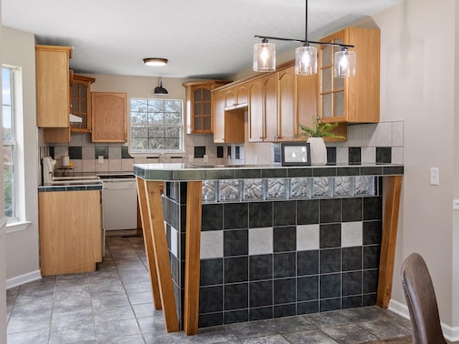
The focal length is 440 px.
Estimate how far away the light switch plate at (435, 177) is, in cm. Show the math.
Endpoints: (434, 167), (434, 185)
Physical size ≈ 13.0 cm
Size in pixels = 185 - 167 = 18 px
Depth = focal length * physical size / size in pixels = 440 * 13.0 / 18 = 317.8 cm
